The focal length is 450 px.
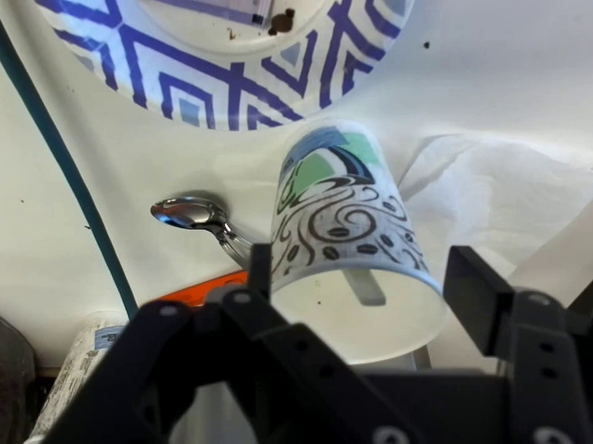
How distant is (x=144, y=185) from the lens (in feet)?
0.964

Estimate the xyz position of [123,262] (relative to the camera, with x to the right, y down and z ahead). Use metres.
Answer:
(-0.138, 0.032, 0.356)

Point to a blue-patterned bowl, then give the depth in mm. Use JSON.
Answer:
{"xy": [213, 87], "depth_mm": 216}

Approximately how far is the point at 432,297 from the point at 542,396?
0.113 metres

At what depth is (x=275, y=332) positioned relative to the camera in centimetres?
10.0

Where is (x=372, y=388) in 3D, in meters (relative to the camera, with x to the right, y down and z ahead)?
(0.013, 0.029, 0.080)

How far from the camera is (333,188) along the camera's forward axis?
210 mm

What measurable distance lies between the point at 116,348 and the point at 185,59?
0.158 m

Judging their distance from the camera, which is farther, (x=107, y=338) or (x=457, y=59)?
(x=107, y=338)

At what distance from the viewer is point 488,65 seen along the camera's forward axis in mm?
239

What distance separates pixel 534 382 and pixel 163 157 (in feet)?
0.787

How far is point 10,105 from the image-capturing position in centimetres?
24.6

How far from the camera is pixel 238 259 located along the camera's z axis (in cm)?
34.5

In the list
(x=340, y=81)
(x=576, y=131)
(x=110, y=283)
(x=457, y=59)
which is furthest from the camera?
(x=110, y=283)

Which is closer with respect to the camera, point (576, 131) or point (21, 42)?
point (21, 42)

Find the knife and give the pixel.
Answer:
(366, 288)

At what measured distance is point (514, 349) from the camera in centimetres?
9.7

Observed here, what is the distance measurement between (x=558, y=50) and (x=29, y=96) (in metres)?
0.266

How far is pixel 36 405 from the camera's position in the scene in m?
0.465
